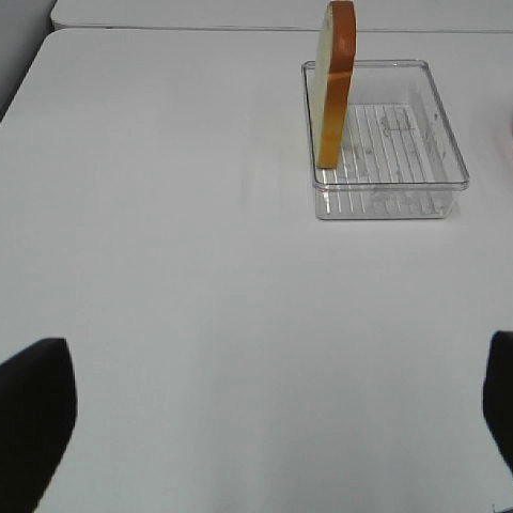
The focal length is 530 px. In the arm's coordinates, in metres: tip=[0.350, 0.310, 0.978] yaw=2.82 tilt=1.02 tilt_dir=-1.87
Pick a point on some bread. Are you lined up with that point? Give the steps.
Bread: at (329, 90)
Going straight down, the gripper lands: below the image
Offset right in the image ~ 0.042 m
Offset up in the image ~ 0.330 m
Image right, in the arm's axes = (cos(yaw), sin(yaw)) = (cos(2.82), sin(2.82)) = (-0.949, 0.316)
Image up, in the arm's axes = (-sin(yaw), cos(yaw)) = (-0.316, -0.949)
Move = offset right * image right + offset up * image up = 0.042 * (-0.949, 0.316) + 0.330 * (-0.316, -0.949) = (-0.144, -0.300) m
New position = tip + move = (0.350, 0.310) + (-0.144, -0.300) = (0.206, 0.010) m
Length of the move = sqrt((-0.144)**2 + (-0.300)**2) = 0.333 m
Lined up (within 0.02 m)? 0.333 >= 0.02, so no
